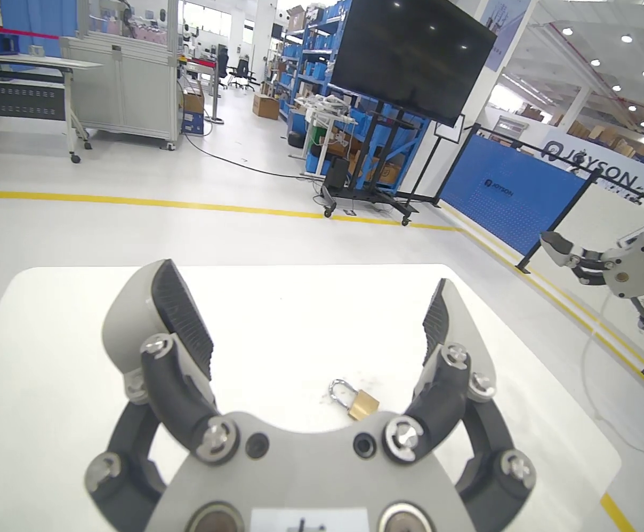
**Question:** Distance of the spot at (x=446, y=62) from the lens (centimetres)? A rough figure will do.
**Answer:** Around 210 centimetres.

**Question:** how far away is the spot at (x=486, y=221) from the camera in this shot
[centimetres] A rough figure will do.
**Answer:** Around 320 centimetres.

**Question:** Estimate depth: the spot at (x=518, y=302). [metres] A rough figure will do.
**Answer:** Around 2.20 metres.

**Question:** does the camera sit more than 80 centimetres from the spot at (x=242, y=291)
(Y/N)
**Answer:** N.

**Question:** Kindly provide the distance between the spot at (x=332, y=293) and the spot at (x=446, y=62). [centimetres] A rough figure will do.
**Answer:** Around 259 centimetres.

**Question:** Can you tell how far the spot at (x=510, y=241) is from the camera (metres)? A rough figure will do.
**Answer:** Around 2.97 metres.

